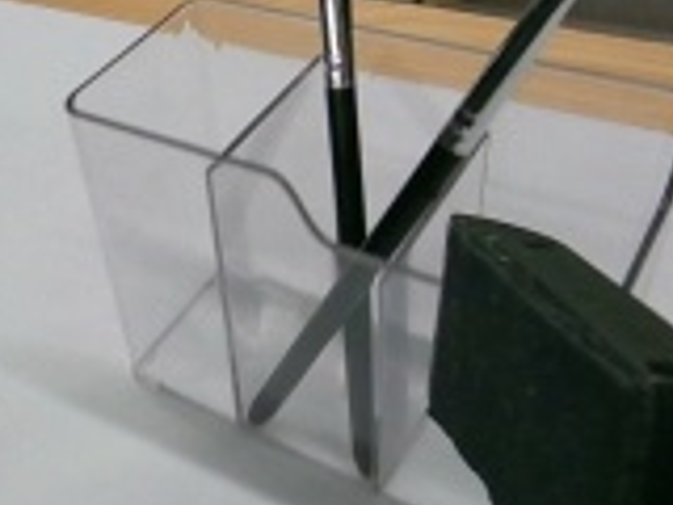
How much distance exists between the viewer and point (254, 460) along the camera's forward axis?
25.9 centimetres

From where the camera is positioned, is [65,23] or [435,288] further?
[65,23]

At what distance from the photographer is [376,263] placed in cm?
19.4

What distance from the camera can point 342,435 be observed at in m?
0.242

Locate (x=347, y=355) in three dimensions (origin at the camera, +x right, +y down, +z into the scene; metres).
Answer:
(0.002, 0.024, 0.218)

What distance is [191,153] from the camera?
7.84 inches

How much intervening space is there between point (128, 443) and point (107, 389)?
2.3 centimetres

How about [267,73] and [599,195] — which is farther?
[267,73]

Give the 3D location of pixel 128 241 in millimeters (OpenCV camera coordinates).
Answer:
(-54, -3, 236)

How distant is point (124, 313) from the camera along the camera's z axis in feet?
0.856

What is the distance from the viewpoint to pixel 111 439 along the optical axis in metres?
0.263

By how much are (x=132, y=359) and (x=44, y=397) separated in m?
0.030

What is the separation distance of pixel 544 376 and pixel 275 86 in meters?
0.179

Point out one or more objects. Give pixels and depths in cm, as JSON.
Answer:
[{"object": "holder", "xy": [161, 204], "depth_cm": 21.7}]

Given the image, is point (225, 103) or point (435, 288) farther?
point (225, 103)

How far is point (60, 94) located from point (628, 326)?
1.171ft

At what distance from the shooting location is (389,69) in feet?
0.774

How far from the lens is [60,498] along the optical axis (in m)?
0.247
